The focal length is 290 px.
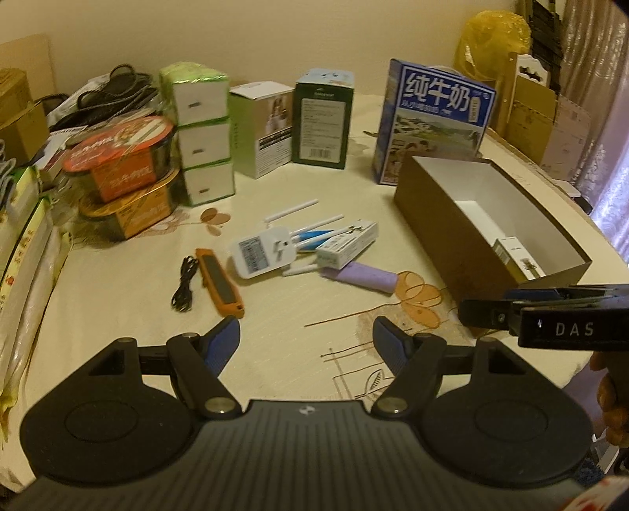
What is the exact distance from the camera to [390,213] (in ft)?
1.85

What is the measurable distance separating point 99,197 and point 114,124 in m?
0.17

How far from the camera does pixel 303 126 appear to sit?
2.058 feet

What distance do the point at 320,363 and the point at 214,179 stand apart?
387 mm

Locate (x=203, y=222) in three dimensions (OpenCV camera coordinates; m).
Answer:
(-0.186, -0.049, 0.511)

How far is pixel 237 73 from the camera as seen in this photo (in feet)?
3.51

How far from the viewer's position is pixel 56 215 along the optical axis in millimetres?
455

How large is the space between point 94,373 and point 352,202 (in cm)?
56.0

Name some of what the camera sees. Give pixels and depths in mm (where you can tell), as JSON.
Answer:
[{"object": "black cable", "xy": [185, 283]}, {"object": "long white carton", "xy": [348, 244], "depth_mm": 421}, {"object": "orange case", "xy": [222, 281], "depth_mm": 393}, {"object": "dark green box", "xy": [322, 118], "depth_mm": 607}, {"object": "purple tube", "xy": [368, 275], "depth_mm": 412}, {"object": "white plug adapter", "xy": [263, 254], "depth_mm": 404}]

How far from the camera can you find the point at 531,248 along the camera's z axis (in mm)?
464

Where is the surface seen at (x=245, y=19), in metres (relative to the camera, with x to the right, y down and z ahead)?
(-0.247, -0.934, 0.905)

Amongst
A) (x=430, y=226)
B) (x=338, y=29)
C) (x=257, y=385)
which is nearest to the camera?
(x=257, y=385)

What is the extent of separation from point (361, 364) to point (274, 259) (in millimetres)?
183

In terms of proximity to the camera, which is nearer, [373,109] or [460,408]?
[460,408]

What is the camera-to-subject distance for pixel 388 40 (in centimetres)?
108.3

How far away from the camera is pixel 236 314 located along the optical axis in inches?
14.31

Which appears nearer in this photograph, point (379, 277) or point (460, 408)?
point (460, 408)

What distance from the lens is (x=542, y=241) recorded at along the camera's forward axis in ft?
1.43
